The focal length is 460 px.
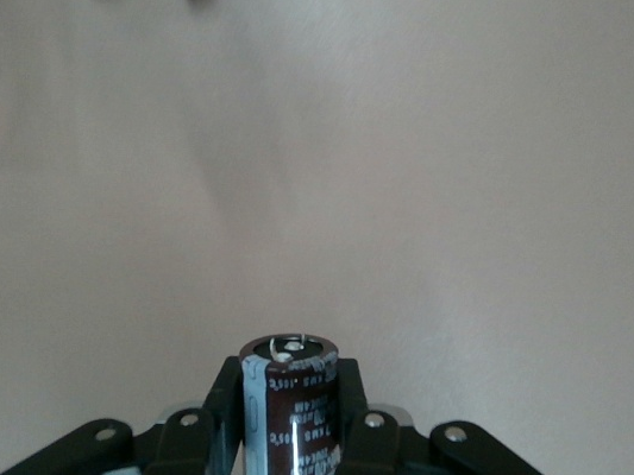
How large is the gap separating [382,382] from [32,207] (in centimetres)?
23.3

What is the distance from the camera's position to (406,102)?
25.1cm

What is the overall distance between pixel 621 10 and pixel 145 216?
28.4cm

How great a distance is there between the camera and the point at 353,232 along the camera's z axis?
0.266 meters

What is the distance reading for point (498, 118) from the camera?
251 mm

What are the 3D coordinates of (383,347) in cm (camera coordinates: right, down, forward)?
(4.0, 6.6, 27.9)

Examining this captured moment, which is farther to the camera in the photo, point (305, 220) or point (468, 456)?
point (305, 220)

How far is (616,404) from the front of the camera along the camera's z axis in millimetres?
282

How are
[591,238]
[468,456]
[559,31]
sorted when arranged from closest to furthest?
[468,456] → [559,31] → [591,238]

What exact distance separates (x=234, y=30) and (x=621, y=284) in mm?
264

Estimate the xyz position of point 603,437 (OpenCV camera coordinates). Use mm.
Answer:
(178, 125, 286)

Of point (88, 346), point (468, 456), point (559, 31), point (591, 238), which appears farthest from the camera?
point (88, 346)

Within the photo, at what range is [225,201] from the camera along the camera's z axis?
265 mm

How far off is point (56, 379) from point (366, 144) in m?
0.241

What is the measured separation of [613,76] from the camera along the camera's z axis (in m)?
0.245

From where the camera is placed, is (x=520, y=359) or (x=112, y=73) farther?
(x=520, y=359)

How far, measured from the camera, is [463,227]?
0.864ft

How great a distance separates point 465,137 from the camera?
0.832 ft

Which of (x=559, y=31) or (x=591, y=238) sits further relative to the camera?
(x=591, y=238)

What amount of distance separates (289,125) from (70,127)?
125 mm

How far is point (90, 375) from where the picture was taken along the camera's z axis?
0.289 meters

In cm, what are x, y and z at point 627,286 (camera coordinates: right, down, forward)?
(18.2, 2.9, 26.7)

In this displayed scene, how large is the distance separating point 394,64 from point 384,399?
0.198 m
